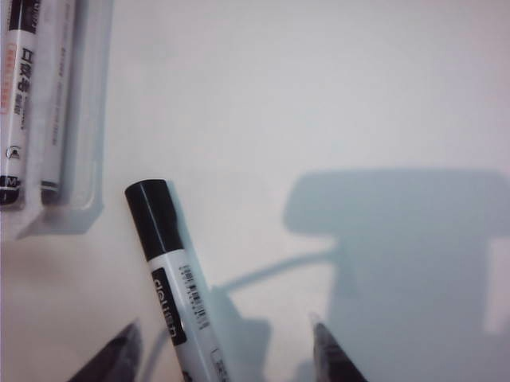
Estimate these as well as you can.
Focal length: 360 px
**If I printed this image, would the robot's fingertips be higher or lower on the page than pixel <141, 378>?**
The robot's fingertips are higher in the image.

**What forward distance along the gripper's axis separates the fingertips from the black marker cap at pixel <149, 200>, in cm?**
5.5 cm or so.

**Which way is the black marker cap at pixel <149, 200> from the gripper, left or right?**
Left, no doubt.

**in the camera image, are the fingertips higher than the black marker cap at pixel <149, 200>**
No.

